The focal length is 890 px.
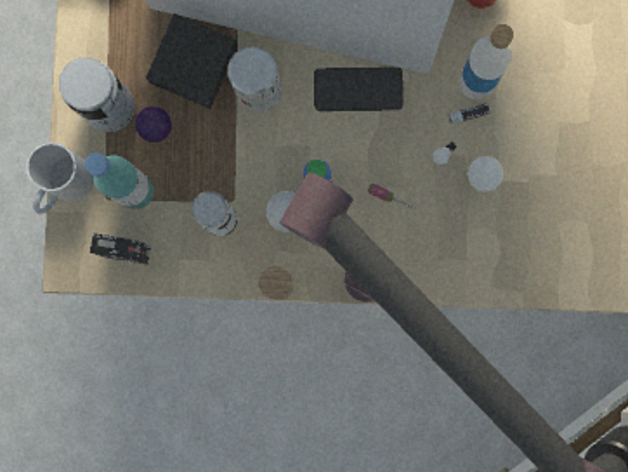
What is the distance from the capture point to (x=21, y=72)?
2.467 metres

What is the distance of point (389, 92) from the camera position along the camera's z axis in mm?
1462

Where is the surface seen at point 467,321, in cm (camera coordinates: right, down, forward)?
(41.4, 23.1, 235.7)

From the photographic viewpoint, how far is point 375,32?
4.384 ft

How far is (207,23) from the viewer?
149.1 cm

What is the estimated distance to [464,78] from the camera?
1.421m

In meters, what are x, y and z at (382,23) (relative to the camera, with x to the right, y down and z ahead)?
(0.100, -0.304, 1.293)

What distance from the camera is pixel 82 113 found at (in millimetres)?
1355

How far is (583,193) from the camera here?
144.3 cm

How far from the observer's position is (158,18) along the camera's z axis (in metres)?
1.494
